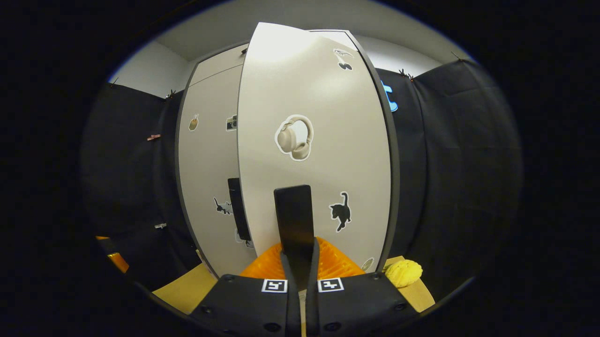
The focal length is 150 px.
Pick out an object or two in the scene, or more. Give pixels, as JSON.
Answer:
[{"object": "floor", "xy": [183, 290]}]

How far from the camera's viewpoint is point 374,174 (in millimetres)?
192

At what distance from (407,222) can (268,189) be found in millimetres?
901

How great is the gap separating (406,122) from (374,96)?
664 mm

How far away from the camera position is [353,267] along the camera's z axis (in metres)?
0.080

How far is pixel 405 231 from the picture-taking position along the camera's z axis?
674mm

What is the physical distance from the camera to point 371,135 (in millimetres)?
191

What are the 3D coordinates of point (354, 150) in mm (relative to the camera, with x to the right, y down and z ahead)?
(68, -30, 180)

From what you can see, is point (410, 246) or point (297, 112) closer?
point (297, 112)

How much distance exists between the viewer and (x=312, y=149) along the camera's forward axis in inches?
6.18

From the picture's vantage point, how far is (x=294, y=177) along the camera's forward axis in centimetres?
14.9

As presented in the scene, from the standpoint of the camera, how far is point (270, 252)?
0.372 ft

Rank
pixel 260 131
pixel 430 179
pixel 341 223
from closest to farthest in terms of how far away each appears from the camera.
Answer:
pixel 260 131 → pixel 341 223 → pixel 430 179

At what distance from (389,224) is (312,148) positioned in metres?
0.190

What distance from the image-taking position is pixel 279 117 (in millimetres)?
144

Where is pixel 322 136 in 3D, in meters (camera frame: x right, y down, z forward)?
(0.024, -0.045, 0.162)

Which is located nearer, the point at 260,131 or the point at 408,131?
the point at 260,131

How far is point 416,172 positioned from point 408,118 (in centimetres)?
34.7
